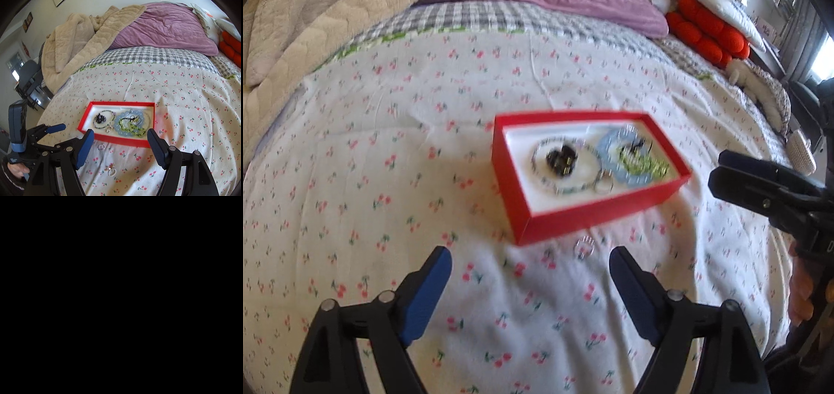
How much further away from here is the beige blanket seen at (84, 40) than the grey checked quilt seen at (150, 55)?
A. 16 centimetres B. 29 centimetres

B. 29 centimetres

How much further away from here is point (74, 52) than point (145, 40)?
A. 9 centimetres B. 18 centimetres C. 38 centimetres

B. 18 centimetres

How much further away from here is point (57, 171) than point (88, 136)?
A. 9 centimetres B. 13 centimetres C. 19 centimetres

A. 9 centimetres

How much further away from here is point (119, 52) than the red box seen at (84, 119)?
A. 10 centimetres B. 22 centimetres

B. 22 centimetres

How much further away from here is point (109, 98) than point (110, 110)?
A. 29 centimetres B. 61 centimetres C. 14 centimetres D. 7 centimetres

D. 7 centimetres

